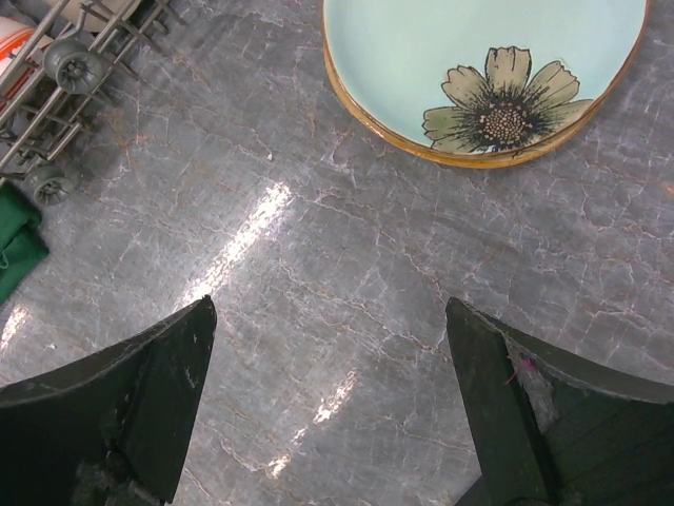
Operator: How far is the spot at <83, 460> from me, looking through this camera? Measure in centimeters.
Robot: approx. 7.3 cm
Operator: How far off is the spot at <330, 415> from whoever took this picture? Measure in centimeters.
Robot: approx. 31.2 cm
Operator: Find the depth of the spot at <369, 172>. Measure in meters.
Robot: approx. 0.307 m
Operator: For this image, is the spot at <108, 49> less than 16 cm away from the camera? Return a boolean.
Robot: false
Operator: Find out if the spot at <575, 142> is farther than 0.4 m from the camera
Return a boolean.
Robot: false
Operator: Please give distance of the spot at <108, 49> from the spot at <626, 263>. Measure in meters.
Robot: approx. 0.429 m
